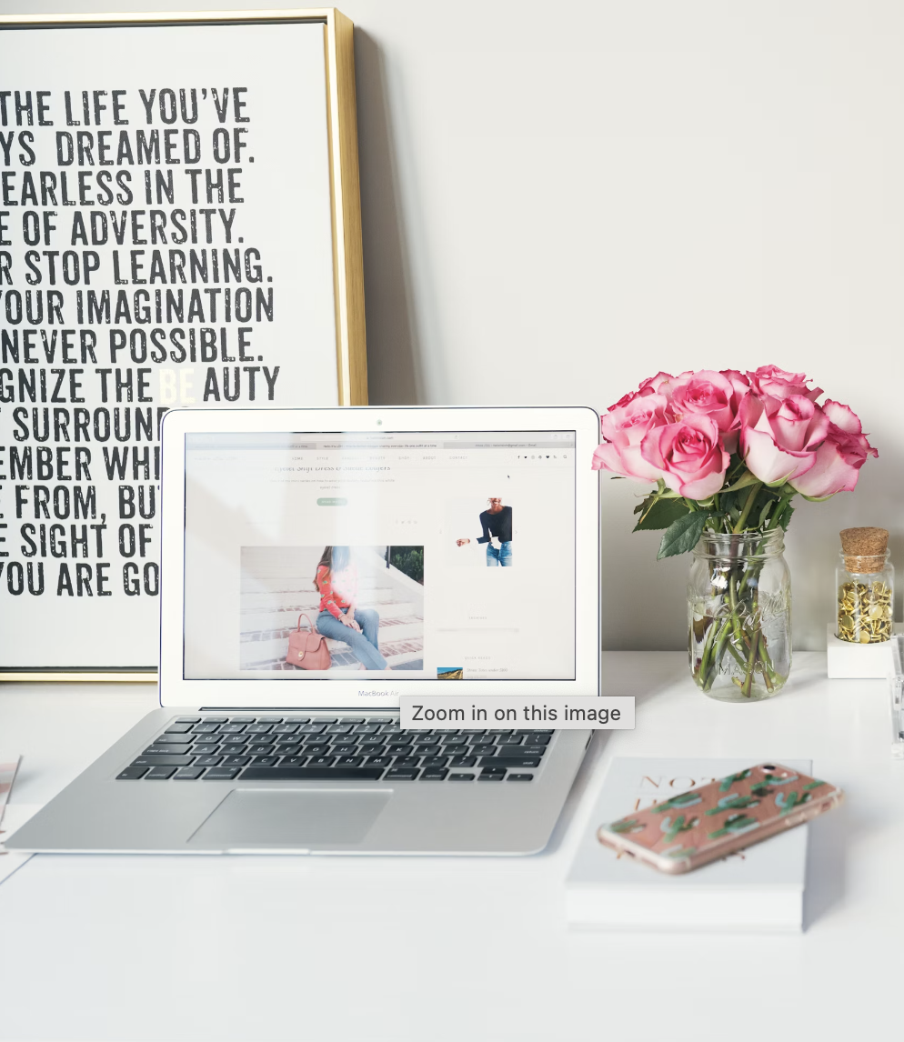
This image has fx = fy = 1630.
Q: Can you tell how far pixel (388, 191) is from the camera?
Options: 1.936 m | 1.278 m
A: 1.278 m
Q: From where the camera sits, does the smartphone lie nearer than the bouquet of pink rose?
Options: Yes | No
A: Yes
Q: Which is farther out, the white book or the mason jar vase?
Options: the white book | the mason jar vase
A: the mason jar vase
